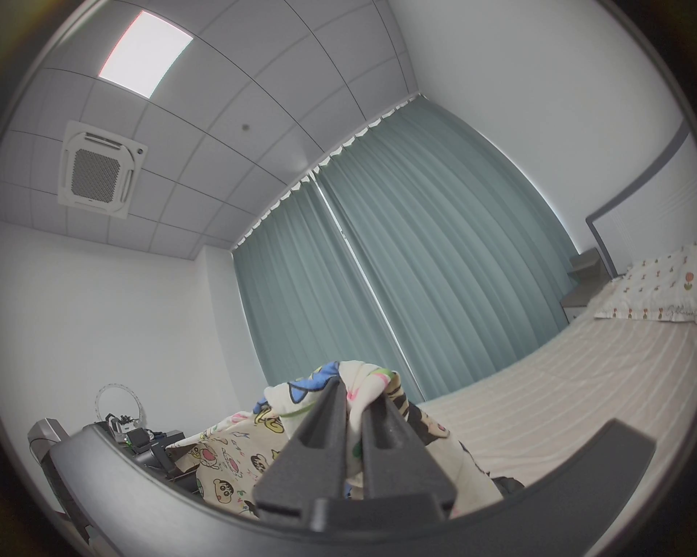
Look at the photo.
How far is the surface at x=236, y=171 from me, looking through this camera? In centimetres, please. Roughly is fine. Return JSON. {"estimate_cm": 162}
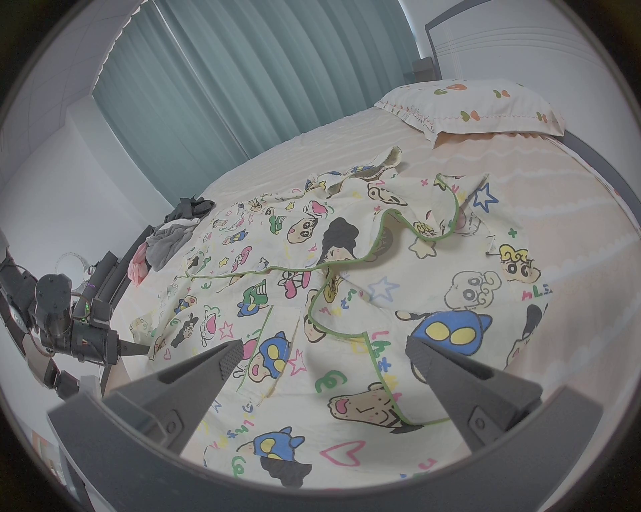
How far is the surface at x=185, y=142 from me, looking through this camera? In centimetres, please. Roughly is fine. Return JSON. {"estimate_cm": 131}
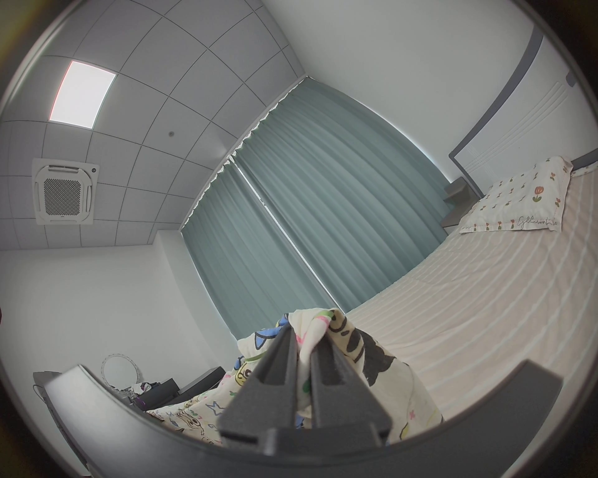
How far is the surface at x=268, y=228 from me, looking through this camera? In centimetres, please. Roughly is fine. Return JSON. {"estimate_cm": 185}
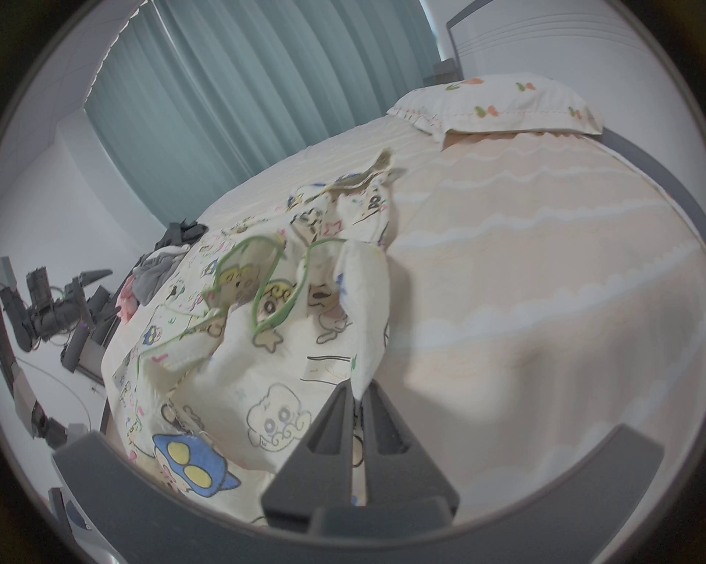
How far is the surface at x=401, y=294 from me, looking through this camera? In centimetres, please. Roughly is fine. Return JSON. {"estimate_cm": 12}
